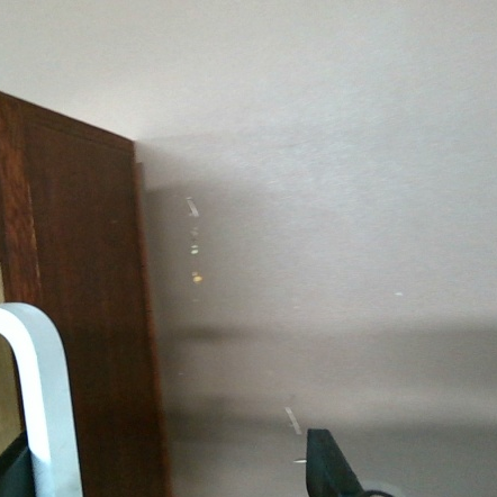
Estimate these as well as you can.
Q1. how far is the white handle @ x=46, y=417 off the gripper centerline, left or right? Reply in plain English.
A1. I need to move sideways to line up with the white handle @ x=46, y=417, and the move is 3.8 centimetres left.

